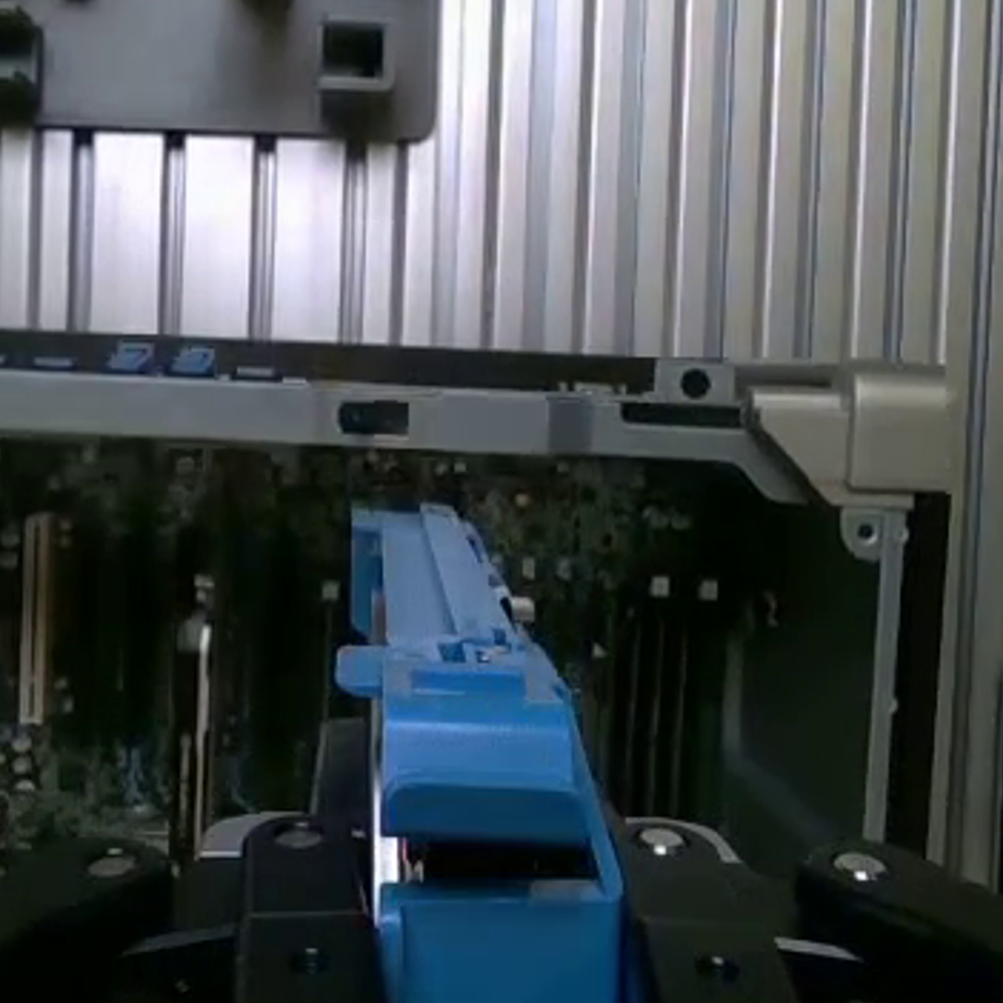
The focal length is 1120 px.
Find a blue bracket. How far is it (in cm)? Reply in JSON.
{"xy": [501, 967], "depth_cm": 9.4}
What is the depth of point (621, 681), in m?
0.473
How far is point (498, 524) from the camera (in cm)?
46.8
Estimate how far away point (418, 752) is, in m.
0.105
